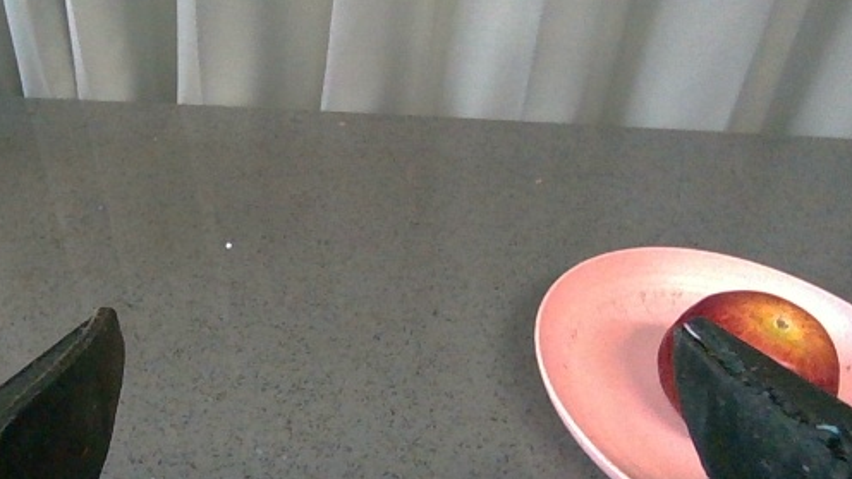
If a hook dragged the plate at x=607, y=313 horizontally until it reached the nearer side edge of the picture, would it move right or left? right
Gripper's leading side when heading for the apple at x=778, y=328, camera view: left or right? right
